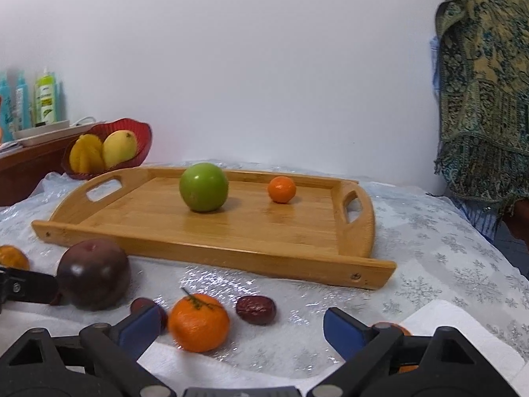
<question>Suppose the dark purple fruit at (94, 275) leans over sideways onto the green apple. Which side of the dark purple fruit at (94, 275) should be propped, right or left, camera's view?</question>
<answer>right</answer>
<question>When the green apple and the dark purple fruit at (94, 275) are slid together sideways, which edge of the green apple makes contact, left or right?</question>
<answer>left</answer>
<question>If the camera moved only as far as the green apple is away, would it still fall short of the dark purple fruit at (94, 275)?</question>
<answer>no</answer>
